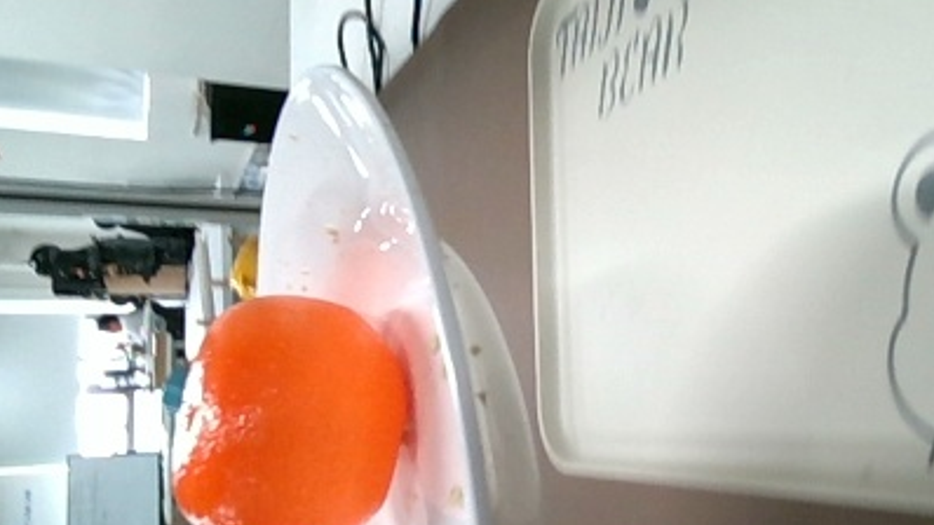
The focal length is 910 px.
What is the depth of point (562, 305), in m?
0.494
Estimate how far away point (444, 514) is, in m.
0.212
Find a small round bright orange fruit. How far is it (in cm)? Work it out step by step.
Location: (294, 401)
Edge pixels: (186, 400), (398, 450)
Size in the image = √((398 - 186)² + (450 - 400)²) = 218 px
Real size ≈ 5.1 cm
Distance = focal length × real size / size in the image = 910 × 5.1 / 218 = 21.3 cm
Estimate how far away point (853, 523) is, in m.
0.296
